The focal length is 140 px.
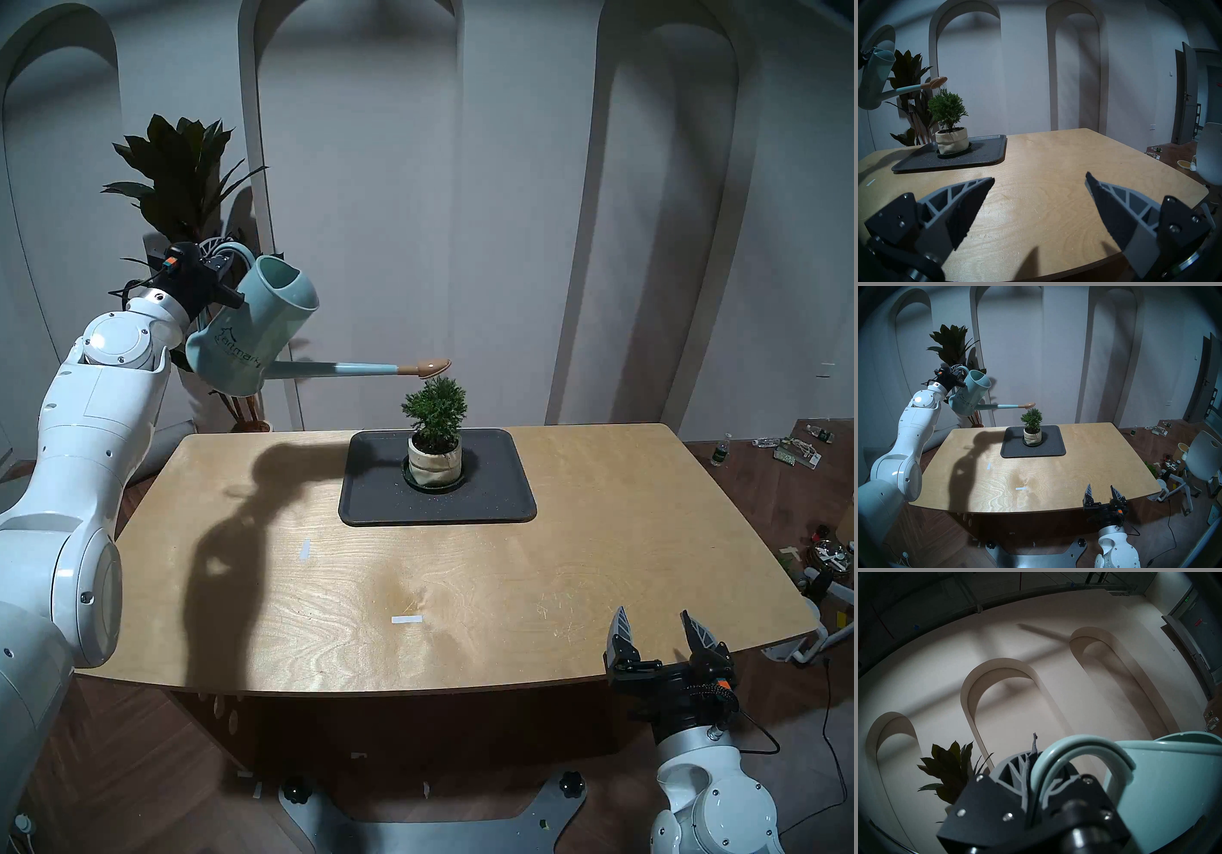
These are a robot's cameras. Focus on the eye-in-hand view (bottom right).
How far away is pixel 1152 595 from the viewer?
272.5 centimetres

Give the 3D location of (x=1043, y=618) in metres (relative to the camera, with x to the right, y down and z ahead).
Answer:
(0.071, -1.229, 1.703)

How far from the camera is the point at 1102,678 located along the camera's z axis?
5.762 feet

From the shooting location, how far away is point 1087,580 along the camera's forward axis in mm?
1711

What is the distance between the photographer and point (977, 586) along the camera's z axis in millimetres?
2549

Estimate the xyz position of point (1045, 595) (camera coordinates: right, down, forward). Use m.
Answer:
(0.115, -1.808, 1.902)

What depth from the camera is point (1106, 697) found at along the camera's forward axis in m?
1.674

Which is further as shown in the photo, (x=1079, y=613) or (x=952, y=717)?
(x=1079, y=613)

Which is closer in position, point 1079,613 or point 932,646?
point 932,646

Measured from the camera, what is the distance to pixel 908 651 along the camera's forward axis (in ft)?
4.478

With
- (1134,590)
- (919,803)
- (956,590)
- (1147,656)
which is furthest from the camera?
(1134,590)

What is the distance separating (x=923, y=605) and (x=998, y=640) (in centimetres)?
266.8

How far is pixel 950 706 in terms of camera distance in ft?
4.030

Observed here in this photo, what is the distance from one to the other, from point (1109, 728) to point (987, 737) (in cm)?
122.9

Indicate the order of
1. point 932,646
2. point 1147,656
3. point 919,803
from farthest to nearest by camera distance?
point 1147,656 → point 932,646 → point 919,803

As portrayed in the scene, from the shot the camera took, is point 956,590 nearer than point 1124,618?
No

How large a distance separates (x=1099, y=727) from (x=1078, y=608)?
1.771 m

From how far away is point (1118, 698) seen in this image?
1.693 m

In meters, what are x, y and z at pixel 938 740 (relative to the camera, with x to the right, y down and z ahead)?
(-0.864, 0.253, 1.120)

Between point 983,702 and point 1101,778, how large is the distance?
1.418 metres

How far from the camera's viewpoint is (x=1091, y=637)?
1963 mm

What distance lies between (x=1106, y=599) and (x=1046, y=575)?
1918mm

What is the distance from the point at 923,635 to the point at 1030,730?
178.2cm
